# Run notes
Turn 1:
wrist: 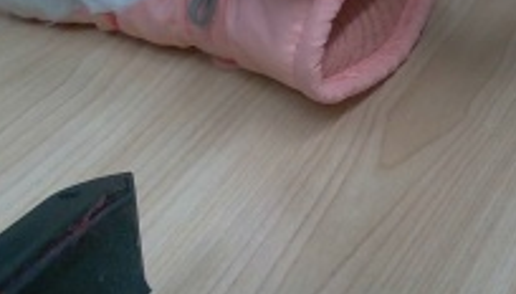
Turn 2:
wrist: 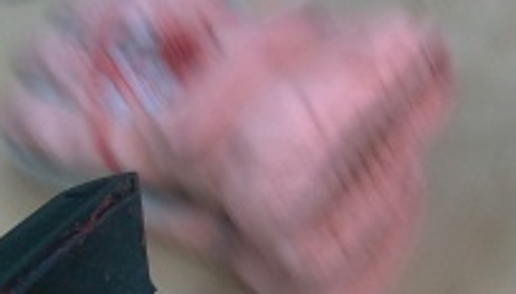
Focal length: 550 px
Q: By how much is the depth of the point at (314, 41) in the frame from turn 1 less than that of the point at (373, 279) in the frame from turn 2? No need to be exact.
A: 50 millimetres.
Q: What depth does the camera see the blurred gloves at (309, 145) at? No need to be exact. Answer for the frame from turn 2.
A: 169 millimetres.
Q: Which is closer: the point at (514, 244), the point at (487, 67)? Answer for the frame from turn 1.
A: The point at (514, 244).
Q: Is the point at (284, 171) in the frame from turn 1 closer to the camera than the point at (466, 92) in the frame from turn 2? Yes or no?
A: Yes.
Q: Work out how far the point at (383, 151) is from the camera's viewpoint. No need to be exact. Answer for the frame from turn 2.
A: 186 millimetres.
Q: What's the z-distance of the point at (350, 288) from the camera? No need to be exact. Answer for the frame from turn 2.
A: 201 millimetres.
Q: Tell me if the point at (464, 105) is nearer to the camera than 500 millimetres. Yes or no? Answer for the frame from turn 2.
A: Yes.
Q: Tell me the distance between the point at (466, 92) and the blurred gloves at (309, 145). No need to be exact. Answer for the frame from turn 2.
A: 184 millimetres.
